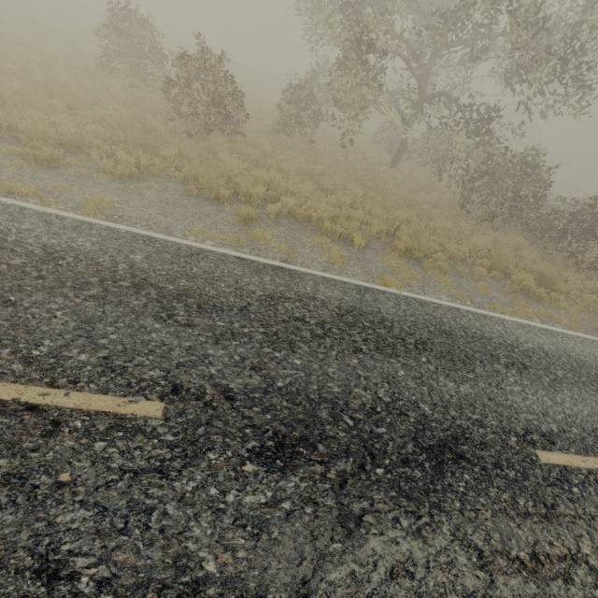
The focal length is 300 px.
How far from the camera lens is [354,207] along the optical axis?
11.1 meters

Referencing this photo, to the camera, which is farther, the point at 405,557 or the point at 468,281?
the point at 468,281

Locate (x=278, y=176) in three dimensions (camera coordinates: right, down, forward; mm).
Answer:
(-674, -4122, 10031)

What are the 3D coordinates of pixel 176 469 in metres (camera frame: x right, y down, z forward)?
(-1.19, 1.65, 2.89)

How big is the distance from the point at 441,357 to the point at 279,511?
3.89 metres

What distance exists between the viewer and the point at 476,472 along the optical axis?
12.6 ft

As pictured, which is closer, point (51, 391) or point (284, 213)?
point (51, 391)

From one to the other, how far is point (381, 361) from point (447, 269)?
17.4 feet

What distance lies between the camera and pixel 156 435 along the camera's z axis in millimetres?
3062

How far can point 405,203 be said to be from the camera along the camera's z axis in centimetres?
1284

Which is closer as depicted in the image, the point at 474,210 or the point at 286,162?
the point at 286,162

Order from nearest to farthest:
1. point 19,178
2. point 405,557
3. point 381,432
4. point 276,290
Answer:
point 405,557
point 381,432
point 276,290
point 19,178

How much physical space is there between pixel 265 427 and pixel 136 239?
13.9ft

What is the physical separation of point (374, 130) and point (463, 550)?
32.4m

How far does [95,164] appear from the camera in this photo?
7691mm

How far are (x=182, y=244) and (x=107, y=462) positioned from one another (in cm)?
409

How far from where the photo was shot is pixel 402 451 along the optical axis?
374 centimetres

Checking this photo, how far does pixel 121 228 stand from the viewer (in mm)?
5707

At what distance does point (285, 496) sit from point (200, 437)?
3.47ft

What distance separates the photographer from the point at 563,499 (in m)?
3.91

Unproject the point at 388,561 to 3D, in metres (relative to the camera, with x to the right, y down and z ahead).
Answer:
(0.85, 2.49, 2.84)

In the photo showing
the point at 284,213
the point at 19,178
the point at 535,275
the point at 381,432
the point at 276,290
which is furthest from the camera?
the point at 535,275

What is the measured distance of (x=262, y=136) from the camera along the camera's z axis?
46.3 feet
